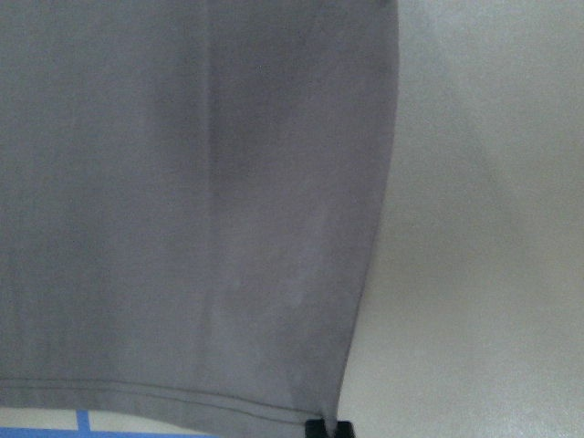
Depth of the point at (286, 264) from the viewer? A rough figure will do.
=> 25 cm.
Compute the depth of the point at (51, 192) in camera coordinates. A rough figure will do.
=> 29 cm.
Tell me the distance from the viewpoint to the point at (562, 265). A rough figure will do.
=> 22 cm.
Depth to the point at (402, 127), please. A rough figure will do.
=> 24 cm.
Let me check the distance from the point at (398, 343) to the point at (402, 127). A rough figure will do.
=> 12 cm.
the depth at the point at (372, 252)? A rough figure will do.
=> 25 cm.
